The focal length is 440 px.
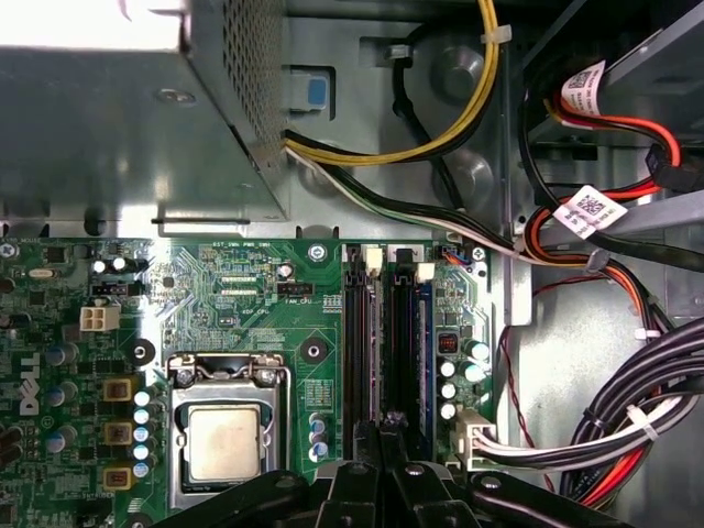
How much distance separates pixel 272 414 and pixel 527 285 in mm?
130

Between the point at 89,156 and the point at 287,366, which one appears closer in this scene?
the point at 89,156

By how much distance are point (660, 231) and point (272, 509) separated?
150 millimetres

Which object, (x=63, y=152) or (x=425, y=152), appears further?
(x=425, y=152)

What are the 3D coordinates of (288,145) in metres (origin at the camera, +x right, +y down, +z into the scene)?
(-0.026, -0.052, 0.182)

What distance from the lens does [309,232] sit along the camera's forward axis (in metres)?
0.20

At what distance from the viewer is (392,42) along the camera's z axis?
210mm

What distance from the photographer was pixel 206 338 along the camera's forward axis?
0.624ft

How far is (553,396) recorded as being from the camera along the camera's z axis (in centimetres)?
21.5

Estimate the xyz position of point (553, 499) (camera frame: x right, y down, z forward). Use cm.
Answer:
(4.1, 4.6, 8.7)

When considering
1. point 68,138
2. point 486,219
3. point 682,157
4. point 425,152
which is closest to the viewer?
point 68,138

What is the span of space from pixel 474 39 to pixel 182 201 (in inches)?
6.25

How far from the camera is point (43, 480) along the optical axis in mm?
184

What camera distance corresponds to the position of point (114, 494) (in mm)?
186

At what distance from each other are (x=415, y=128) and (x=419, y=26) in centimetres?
5.0

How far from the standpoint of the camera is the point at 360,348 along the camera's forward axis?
7.49 inches

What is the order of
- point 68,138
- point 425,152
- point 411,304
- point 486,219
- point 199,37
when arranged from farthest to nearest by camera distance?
point 486,219 → point 411,304 → point 425,152 → point 68,138 → point 199,37

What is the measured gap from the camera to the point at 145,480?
18.7 cm

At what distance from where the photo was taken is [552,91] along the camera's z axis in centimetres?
15.9

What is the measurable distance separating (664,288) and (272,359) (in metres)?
0.16

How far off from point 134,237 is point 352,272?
97mm

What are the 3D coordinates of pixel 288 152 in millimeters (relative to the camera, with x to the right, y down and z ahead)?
(-26, -50, 185)
